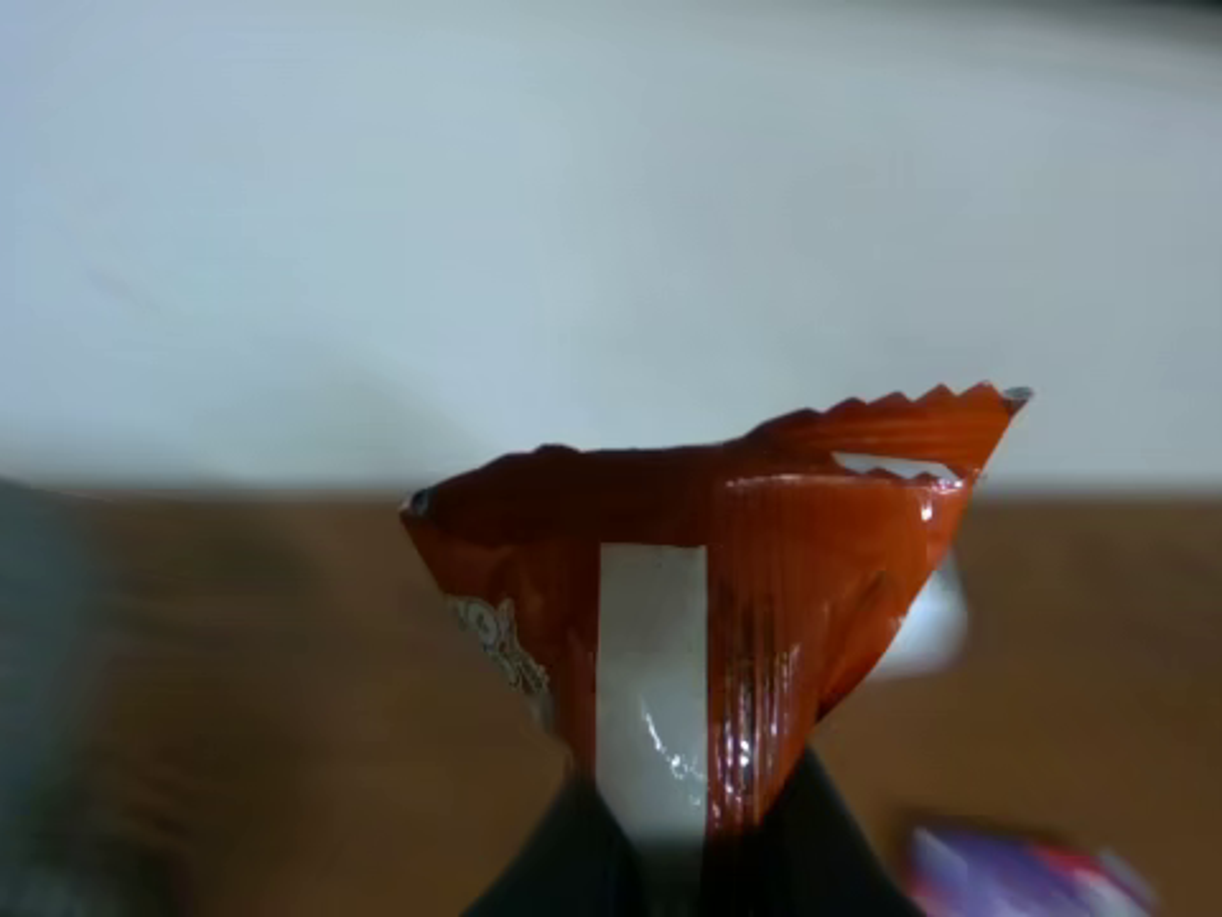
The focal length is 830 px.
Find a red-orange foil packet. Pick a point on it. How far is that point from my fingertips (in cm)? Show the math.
Where the fingertips would meet: at (680, 752), depth ~ 9.5 cm
Red-orange foil packet: at (678, 584), depth ~ 7.5 cm
Ahead = object depth - fingertip depth = 7.5 - 9.5 = -2.0 cm
Right of the fingertips ~ 0.0 cm
Down from the fingertips ~ -2.2 cm
Total distance = sqrt(ahead**2 + right**2 + down**2) = sqrt((-2.0)**2 + 0.0**2 + (-2.2)**2) = 3.0 cm
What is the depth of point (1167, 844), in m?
0.53
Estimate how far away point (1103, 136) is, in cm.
49.7
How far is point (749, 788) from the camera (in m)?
0.07
